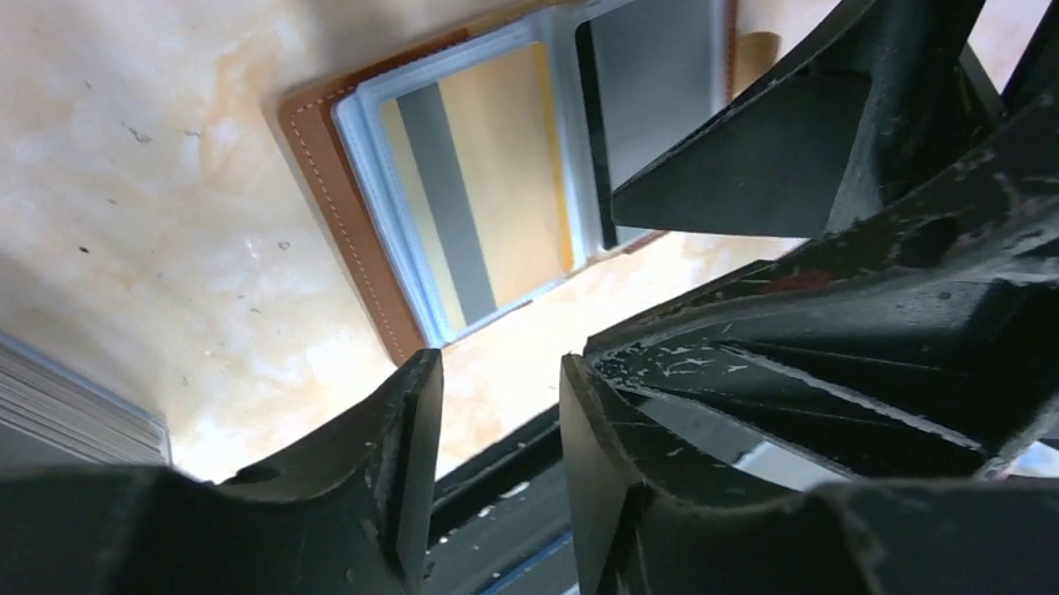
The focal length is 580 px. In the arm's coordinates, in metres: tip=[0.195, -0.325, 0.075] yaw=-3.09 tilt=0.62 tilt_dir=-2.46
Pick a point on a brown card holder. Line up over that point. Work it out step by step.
Brown card holder: at (307, 108)
Where the gripper would land: (415, 282)
Offset right in the image ~ -0.026 m
Offset up in the image ~ 0.057 m
Image right, in the arm's axes = (cos(yaw), sin(yaw)) = (cos(-3.09), sin(-3.09)) = (-0.999, -0.052)
Image up, in the arm's axes = (-sin(yaw), cos(yaw)) = (0.052, -0.999)
Move = offset right * image right + offset up * image up = -0.026 * (-0.999, -0.052) + 0.057 * (0.052, -0.999) = (0.029, -0.056) m
Target = tip + move = (0.195, -0.325) + (0.029, -0.056) = (0.224, -0.381) m
Distance to move = sqrt(0.029**2 + (-0.056)**2) = 0.063 m
Lined up already (within 0.02 m)? 0.063 >= 0.02, so no
